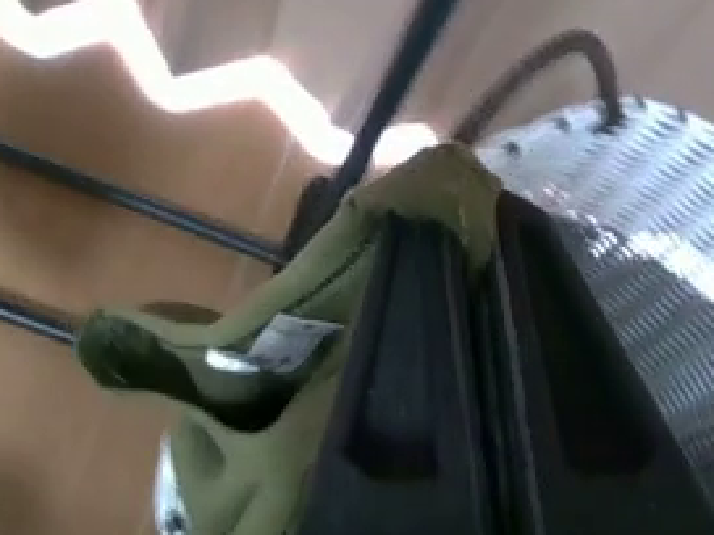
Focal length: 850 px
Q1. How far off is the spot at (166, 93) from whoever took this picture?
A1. 92.3 centimetres.

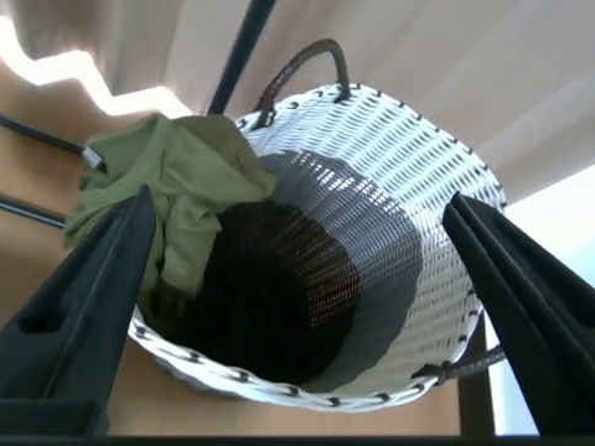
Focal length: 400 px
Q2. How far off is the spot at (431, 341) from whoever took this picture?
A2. 47.7 centimetres.

